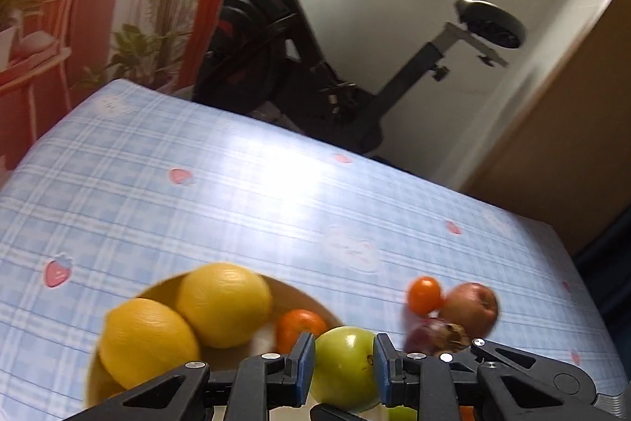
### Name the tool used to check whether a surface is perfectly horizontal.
A spirit level

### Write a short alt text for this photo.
A black gripper reaches over a bowl of fruit on a blue checked tablecloth.

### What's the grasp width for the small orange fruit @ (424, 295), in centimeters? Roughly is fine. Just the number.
4

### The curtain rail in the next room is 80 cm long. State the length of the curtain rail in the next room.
The curtain rail in the next room is 80 cm long.

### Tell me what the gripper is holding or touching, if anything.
The gripper's jaws are around a round green fruit.

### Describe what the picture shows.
A table with a blue and white checked cloth holds a bowl of yellow, orange and green fruit with more fruit beside it, while a black gripper reaches in and an exercise bike stands in the background.

